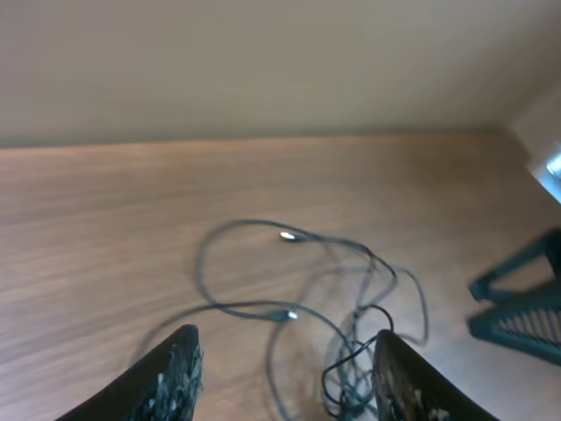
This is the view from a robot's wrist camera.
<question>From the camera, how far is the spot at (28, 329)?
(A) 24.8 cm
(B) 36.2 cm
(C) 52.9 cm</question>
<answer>(B)</answer>
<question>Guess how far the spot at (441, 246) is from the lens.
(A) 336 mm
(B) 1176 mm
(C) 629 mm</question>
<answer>(C)</answer>
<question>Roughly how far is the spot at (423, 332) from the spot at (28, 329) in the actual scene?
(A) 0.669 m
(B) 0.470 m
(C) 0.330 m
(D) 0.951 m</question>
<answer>(B)</answer>
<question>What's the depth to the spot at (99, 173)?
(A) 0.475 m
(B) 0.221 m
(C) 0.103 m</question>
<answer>(A)</answer>
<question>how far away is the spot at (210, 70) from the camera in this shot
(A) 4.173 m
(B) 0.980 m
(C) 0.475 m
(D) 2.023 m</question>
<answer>(C)</answer>
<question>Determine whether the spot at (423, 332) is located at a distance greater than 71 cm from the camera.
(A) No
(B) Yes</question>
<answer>(A)</answer>
